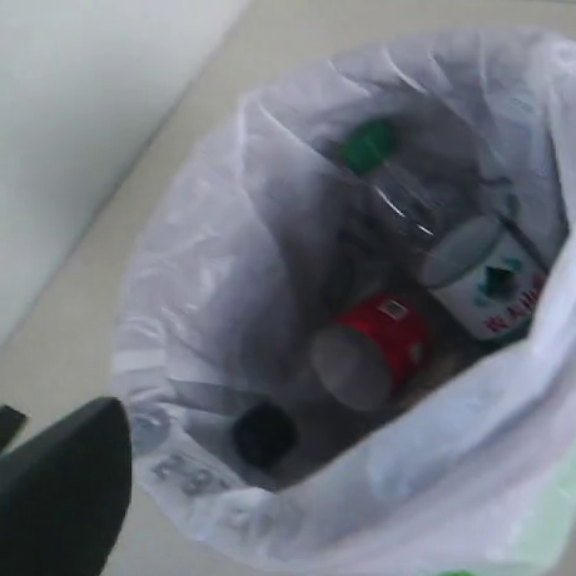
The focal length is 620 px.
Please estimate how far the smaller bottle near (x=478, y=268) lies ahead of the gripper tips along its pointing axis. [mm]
I'd say 239 millimeters.

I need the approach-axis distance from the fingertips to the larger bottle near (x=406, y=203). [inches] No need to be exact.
That'd be 11 inches.

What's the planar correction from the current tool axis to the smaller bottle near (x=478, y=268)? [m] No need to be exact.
You'd move 0.07 meters right and 0.05 meters down.

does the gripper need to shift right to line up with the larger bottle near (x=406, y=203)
yes

